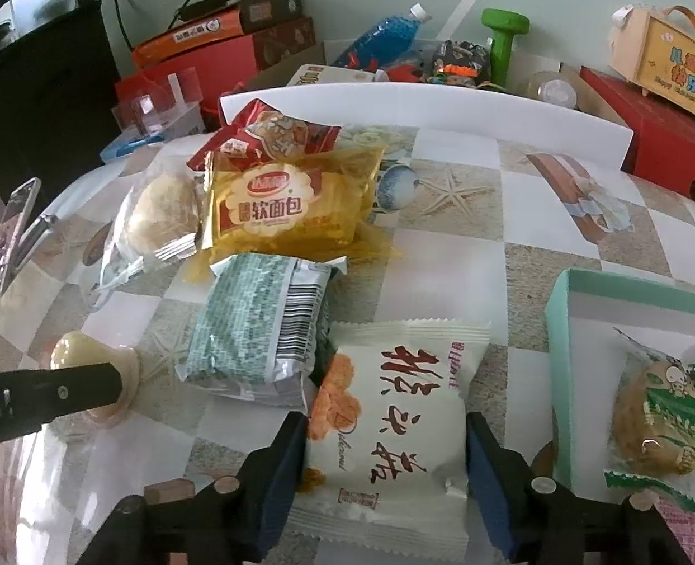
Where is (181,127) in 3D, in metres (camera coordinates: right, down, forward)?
(-0.234, -0.224, 0.410)

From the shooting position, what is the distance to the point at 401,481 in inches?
3.62

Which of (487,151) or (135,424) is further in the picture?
(487,151)

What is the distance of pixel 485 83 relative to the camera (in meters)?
0.39

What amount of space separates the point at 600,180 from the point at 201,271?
0.921 feet

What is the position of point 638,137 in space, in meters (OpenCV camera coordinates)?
(0.300, -0.171, 0.244)

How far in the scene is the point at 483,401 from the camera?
0.398ft

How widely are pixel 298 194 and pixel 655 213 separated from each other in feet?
0.83

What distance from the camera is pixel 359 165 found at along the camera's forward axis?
16.7cm

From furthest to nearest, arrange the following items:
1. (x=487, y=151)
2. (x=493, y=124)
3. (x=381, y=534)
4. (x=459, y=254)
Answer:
(x=493, y=124)
(x=487, y=151)
(x=459, y=254)
(x=381, y=534)

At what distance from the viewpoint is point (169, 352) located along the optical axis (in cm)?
15.3

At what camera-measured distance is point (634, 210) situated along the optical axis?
0.594 ft

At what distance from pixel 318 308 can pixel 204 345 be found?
4.7 cm

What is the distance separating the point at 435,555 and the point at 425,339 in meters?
0.08

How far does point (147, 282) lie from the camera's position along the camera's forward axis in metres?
0.19

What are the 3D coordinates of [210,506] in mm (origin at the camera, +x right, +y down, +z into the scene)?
(-34, 51, 64)

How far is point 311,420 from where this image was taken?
0.352ft

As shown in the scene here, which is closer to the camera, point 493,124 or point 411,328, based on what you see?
point 411,328

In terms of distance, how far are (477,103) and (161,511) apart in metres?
0.33

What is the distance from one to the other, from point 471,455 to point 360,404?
4.0 cm

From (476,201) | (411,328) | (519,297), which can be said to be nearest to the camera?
(411,328)

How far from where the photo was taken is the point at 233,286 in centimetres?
13.9

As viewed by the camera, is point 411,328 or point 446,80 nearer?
point 411,328
